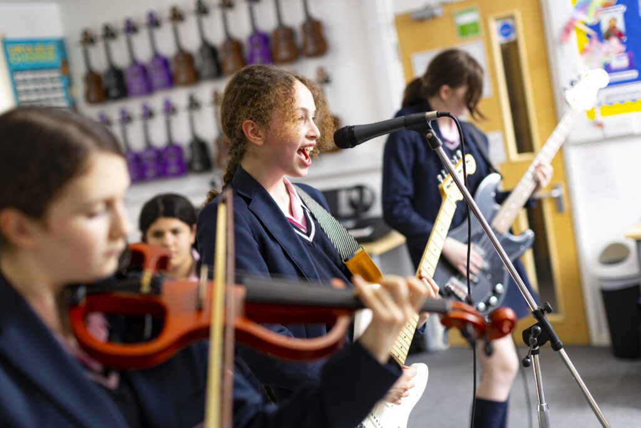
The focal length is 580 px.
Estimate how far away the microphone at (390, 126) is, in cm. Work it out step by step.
Edges: (333, 137), (450, 116)
Actual span across the line of sight ≈ 31.0 cm
Apparent span = sqrt((450 - 333)^2 + (137 - 116)^2) = 119 px
Depth = focal length * actual span / apparent span = 580 * 31.0 / 119 = 151.1 cm
